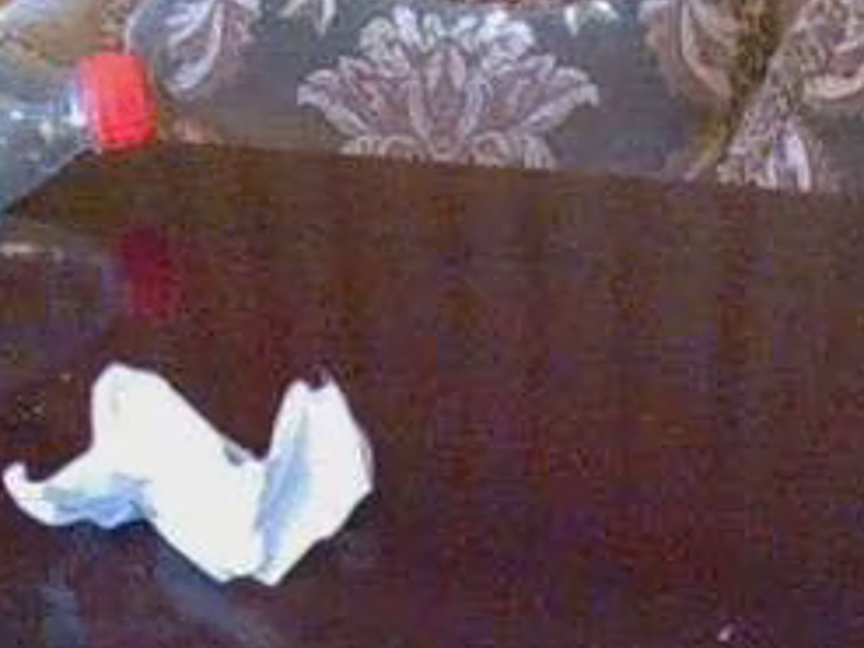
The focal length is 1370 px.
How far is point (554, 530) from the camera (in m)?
0.31
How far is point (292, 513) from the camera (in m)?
0.30
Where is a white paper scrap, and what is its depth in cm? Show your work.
Pixel: (239, 513)
Opposite edges: (68, 465), (368, 486)
Size in the image = sqrt((368 - 68)**2 + (486 - 465)**2) = 301 px
Actual size ~ 6.6 cm
Depth = focal length * actual size / size in the image = 1370 * 6.6 / 301 = 30.0 cm
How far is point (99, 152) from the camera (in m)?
0.52
